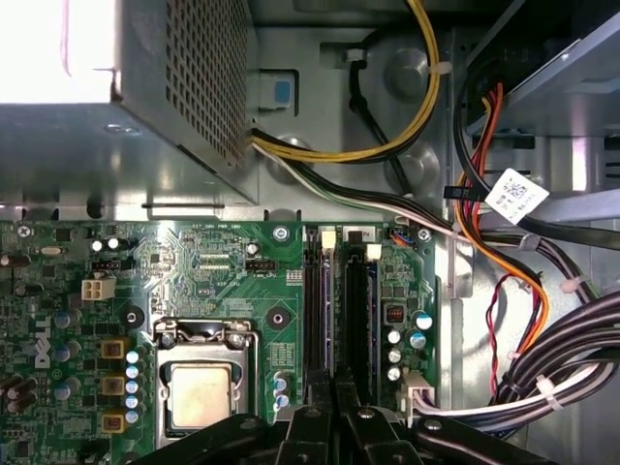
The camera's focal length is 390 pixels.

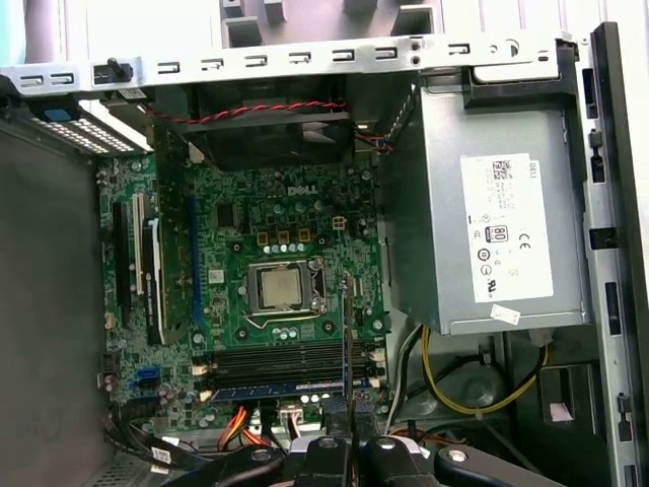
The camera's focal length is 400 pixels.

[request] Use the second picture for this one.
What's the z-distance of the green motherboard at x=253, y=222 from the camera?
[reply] 13.9 inches
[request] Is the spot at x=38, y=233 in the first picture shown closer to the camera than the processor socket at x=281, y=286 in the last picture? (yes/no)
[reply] Yes
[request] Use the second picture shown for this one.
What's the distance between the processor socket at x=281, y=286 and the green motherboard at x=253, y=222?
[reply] 2.4 inches
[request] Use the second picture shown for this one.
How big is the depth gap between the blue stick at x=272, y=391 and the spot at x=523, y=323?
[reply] 4.6 inches
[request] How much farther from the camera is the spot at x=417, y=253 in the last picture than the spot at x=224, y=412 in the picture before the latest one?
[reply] 2.5 inches
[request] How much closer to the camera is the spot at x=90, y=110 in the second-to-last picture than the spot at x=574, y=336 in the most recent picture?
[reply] 7.0 inches
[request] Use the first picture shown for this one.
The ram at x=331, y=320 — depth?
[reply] 7.4 inches
